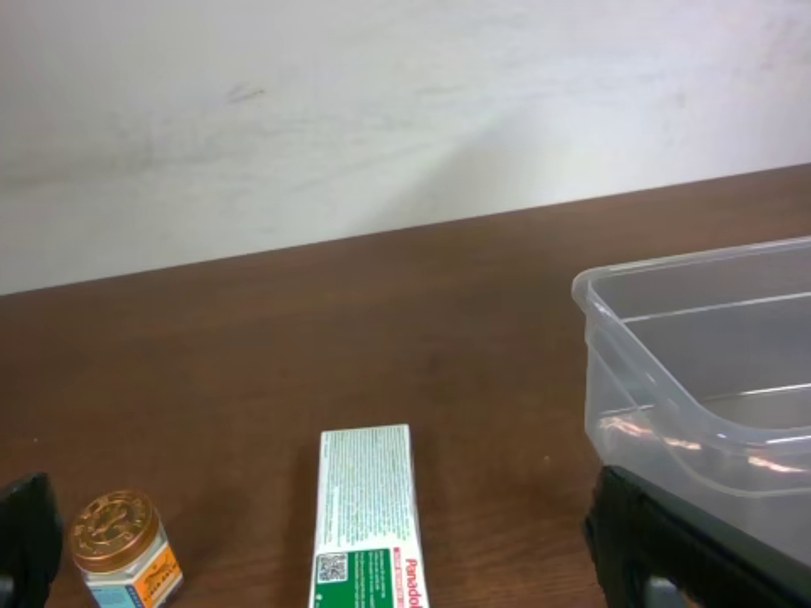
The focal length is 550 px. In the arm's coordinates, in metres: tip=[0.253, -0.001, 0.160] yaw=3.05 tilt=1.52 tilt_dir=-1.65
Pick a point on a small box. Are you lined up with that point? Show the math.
Small box: at (367, 548)
Spot straight below the gripper: below the image
Gap right in the image ≈ -0.003 m
Gap up in the image ≈ 0.095 m
Image right, in the arm's axes = (cos(yaw), sin(yaw)) = (cos(3.05), sin(3.05)) = (-0.996, 0.091)
Image up, in the arm's axes = (-sin(yaw), cos(yaw)) = (-0.091, -0.996)
Move = gap right × image right + gap up × image up = -0.003 × (-0.996, 0.091) + 0.095 × (-0.091, -0.996) = (-0.006, -0.095) m
Goal = tip + move = (0.253, -0.001) + (-0.006, -0.095) = (0.247, -0.096) m
Length of the move = √((-0.006)² + (-0.095)²) = 0.095 m
Lined up (within 0.02 m)? 0.095 ≥ 0.02, so no
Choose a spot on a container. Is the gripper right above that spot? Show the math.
Container: at (727, 330)
Spot straight below the gripper: below the image
Gap right in the image ≈ 0.209 m
Gap up in the image ≈ 0.195 m
Image right, in the arm's axes = (cos(yaw), sin(yaw)) = (cos(3.05), sin(3.05)) = (-0.996, 0.091)
Image up, in the arm's axes = (-sin(yaw), cos(yaw)) = (-0.091, -0.996)
Move = gap right × image right + gap up × image up = 0.209 × (-0.996, 0.091) + 0.195 × (-0.091, -0.996) = (-0.226, -0.175) m
Goal = tip + move = (0.253, -0.001) + (-0.226, -0.175) = (0.027, -0.176) m
Length of the move = √((-0.226)² + (-0.175)²) = 0.286 m
Lined up (within 0.02 m)? 0.286 ≥ 0.02, so no
